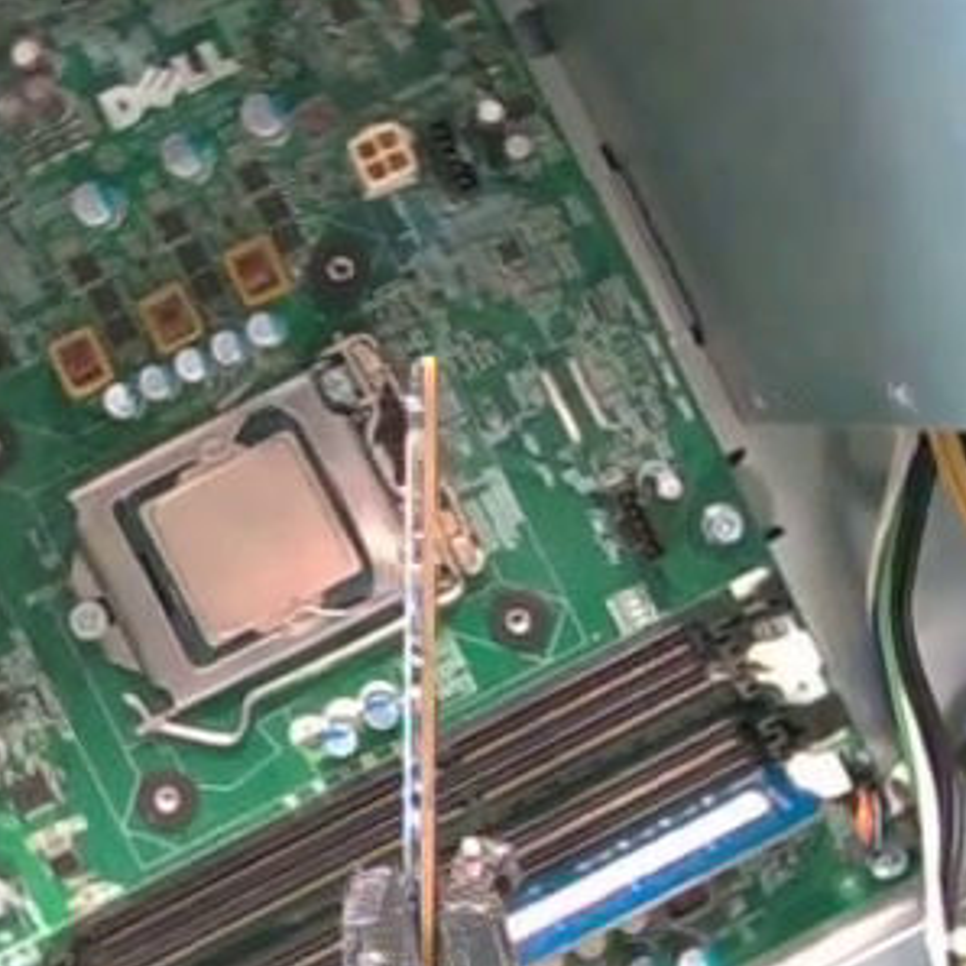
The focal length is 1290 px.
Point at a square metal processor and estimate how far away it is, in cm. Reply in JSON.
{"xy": [251, 536], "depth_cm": 24.0}
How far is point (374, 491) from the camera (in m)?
0.24
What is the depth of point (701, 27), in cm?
18.7
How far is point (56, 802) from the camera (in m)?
0.24
